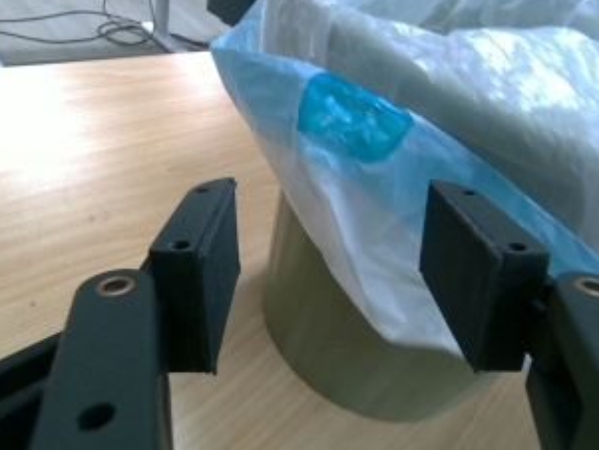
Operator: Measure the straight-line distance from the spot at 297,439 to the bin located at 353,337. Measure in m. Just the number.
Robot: 0.071
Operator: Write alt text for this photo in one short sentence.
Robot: An open black gripper reaches toward a round bin lined with a blue and white plastic bag on a wooden surface.
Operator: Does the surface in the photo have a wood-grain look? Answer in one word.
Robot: Yes
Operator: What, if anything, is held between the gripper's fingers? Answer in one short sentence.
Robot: The gripper is open and does not appear to be holding anything.
